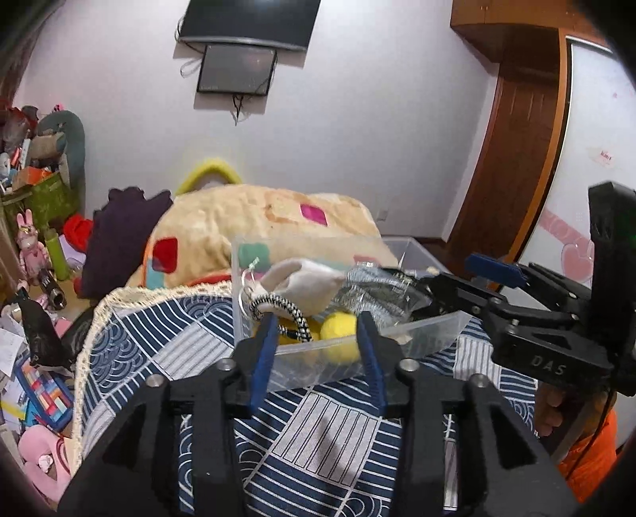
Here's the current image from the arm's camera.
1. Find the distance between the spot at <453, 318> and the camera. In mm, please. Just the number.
212
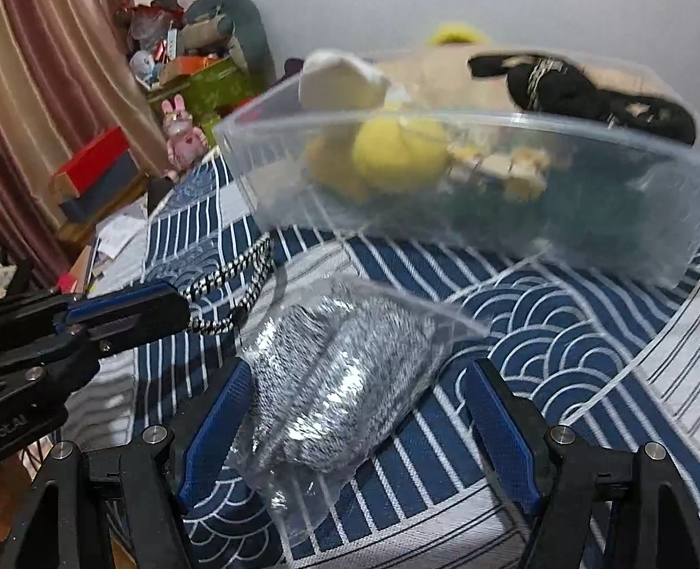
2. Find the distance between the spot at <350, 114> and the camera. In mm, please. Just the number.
136
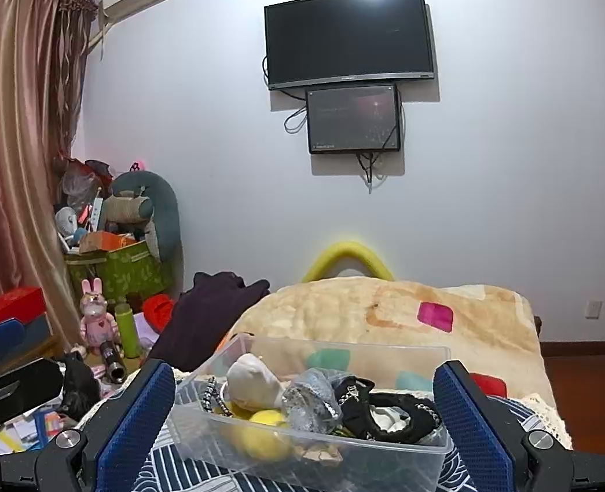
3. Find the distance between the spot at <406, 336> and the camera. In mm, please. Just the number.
695
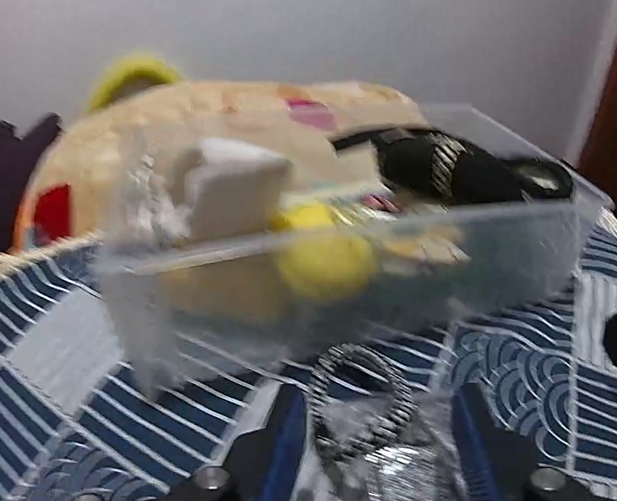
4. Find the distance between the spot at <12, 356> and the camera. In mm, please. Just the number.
205
